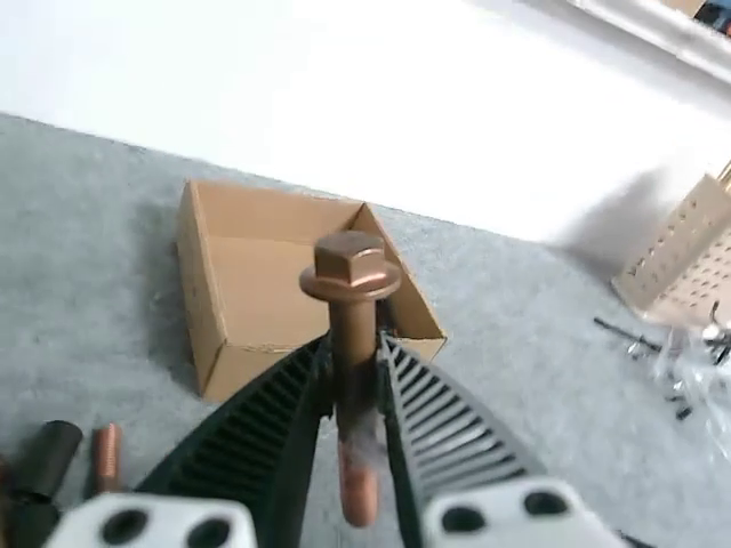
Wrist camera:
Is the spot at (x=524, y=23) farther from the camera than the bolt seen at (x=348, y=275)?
Yes

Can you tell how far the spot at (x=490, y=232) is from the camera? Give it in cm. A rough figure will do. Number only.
62

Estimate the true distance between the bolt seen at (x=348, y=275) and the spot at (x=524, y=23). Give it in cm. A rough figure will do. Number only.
44

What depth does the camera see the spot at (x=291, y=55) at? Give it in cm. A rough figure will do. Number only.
43

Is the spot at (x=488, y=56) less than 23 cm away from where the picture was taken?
No

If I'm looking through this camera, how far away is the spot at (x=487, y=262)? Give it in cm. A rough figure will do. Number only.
56

